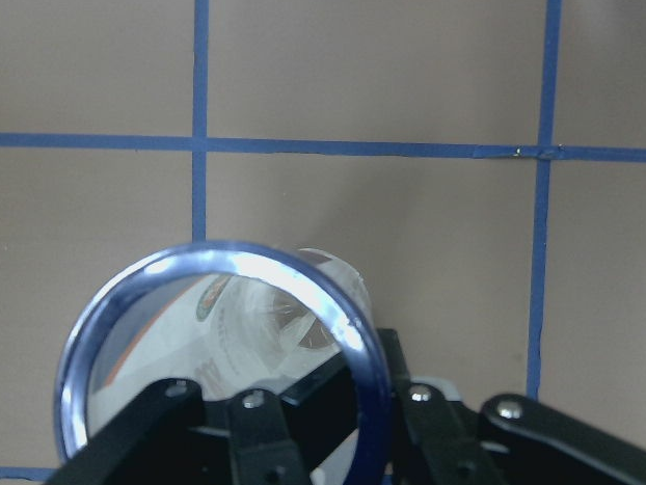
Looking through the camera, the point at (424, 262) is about 343 millimetres away.
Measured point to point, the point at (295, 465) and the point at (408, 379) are 49 millimetres apart.
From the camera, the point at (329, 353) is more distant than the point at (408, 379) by 116 millimetres.
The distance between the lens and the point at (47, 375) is 351 millimetres.
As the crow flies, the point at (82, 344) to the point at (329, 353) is 123 millimetres.
